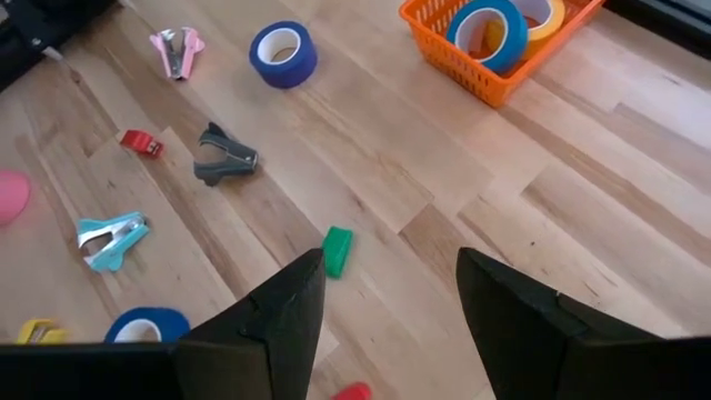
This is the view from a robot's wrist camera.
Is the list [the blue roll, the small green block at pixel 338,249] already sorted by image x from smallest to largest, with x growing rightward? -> No
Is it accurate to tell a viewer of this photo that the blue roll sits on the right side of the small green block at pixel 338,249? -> Yes
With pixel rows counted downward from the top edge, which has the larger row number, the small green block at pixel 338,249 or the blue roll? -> The small green block
